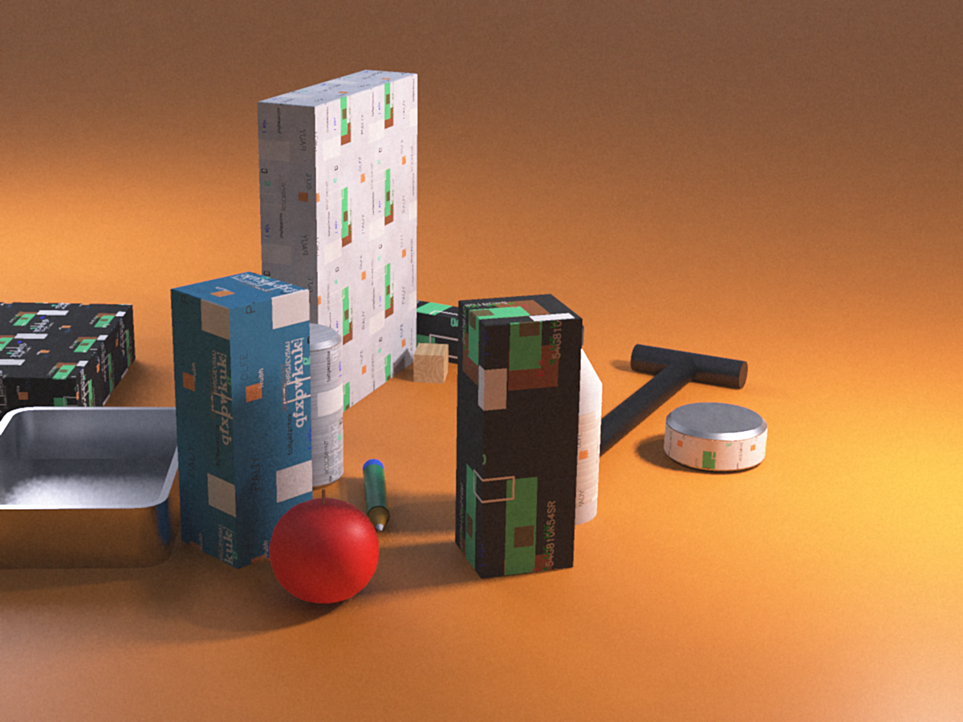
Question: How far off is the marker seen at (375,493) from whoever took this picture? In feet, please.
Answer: ~4.1 feet

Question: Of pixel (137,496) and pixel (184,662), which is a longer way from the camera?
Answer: Pixel (137,496)

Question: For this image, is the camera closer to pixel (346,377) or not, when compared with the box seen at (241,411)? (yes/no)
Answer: No

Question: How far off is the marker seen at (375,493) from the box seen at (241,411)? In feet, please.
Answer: ~0.5 feet

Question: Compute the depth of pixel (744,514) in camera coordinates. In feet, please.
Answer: ~4.1 feet

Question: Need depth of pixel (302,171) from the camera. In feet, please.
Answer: ~4.5 feet

